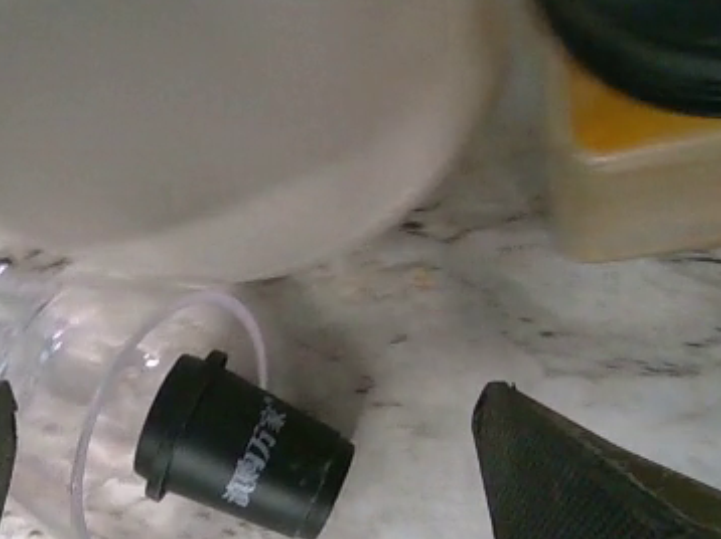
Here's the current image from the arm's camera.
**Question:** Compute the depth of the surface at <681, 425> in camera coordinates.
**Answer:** About 17.1 cm.

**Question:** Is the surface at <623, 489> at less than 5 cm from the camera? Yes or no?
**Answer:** No.

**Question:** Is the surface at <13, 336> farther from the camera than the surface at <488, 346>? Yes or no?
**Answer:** Yes.

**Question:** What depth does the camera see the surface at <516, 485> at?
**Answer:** 12.9 cm from the camera.

